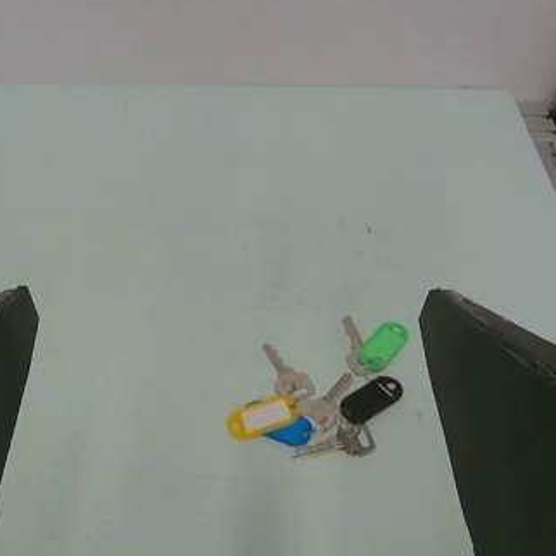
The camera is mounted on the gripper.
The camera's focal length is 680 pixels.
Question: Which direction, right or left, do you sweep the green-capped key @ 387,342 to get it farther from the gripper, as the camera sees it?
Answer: Right

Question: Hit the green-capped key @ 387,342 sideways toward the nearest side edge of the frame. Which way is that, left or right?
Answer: Right

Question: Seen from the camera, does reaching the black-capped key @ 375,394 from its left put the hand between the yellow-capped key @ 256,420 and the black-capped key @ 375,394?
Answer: Yes

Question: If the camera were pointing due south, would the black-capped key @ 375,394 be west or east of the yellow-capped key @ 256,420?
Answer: West

